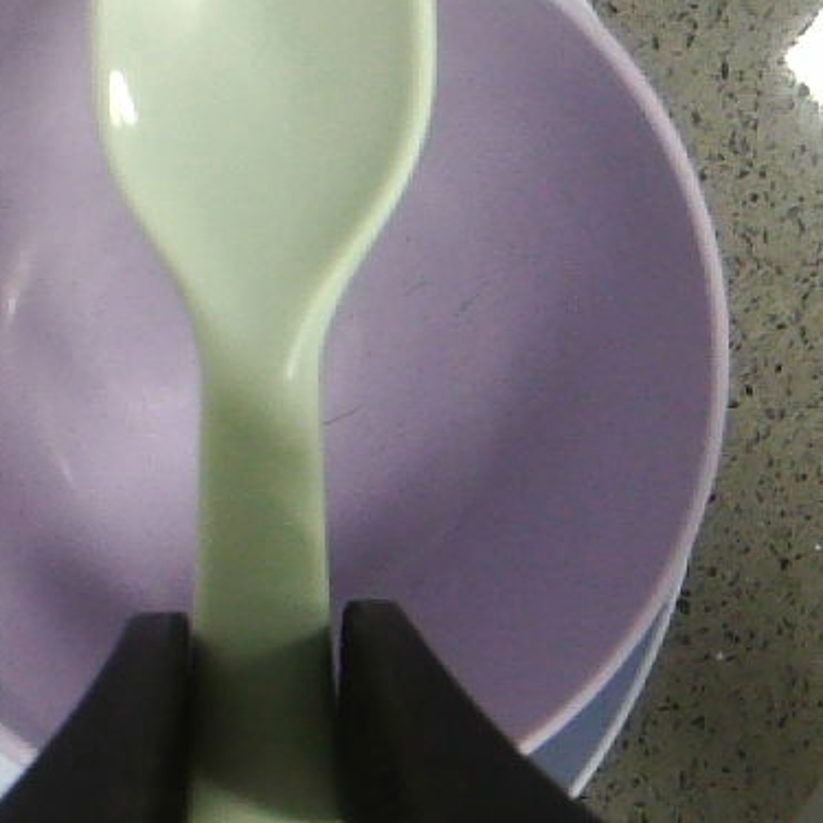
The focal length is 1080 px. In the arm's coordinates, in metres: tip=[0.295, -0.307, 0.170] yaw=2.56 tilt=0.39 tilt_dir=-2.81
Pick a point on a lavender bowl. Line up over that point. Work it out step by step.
Lavender bowl: at (525, 382)
Where the gripper would land: (259, 675)
Gap right in the image ≈ 0.062 m
Gap up in the image ≈ 0.030 m
Image right, in the arm's axes = (cos(yaw), sin(yaw)) = (cos(2.56), sin(2.56)) = (-0.836, 0.549)
Image up, in the arm's axes = (-sin(yaw), cos(yaw)) = (-0.549, -0.836)
Move = gap right × image right + gap up × image up = 0.062 × (-0.836, 0.549) + 0.030 × (-0.549, -0.836) = (-0.068, 0.009) m
Goal = tip + move = (0.295, -0.307) + (-0.068, 0.009) = (0.227, -0.298) m
Length of the move = √((-0.068)² + 0.009²) = 0.069 m
Already lined up (within 0.02 m)? 0.069 ≥ 0.02, so no
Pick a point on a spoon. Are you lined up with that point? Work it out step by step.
Spoon: at (266, 58)
Where the gripper would land: (259, 675)
Gap right in the image ≈ 0.001 m
Gap up in the image ≈ 0.069 m
Image right, in the arm's axes = (cos(yaw), sin(yaw)) = (cos(2.56), sin(2.56)) = (-0.836, 0.549)
Image up, in the arm's axes = (-sin(yaw), cos(yaw)) = (-0.549, -0.836)
Move = gap right × image right + gap up × image up = 0.001 × (-0.836, 0.549) + 0.069 × (-0.549, -0.836) = (-0.039, -0.057) m
Goal = tip + move = (0.295, -0.307) + (-0.039, -0.057) = (0.256, -0.364) m
Length of the move = √((-0.039)² + (-0.057)²) = 0.069 m
Lined up (within 0.02 m)? 0.069 ≥ 0.02, so no
